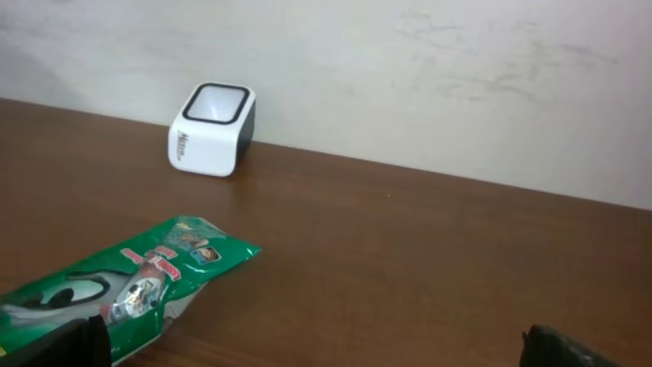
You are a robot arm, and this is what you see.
Query: What depth would a depth sensor at the camera report for pixel 406,260? In centimetres, please. Leave out the unit.
Result: 43.0
Query: So how far away from us is pixel 274,299 in this picture? In centimetres, please. Leave out the unit.
Result: 35.5
Query: Camera distance of pixel 225,279? In centimetres, please. Leave out the unit.
Result: 37.0
Query: If I drew a straight line from pixel 406,260 to pixel 225,279, how long would it be? In centimetres, please. Leave out the unit.
Result: 18.2
Query: please estimate depth for pixel 227,88
In centimetres, please. Leave out the unit.
Result: 59.1
Query: Quick one: depth of pixel 128,127? In centimetres, please. Leave out the unit.
Result: 65.8
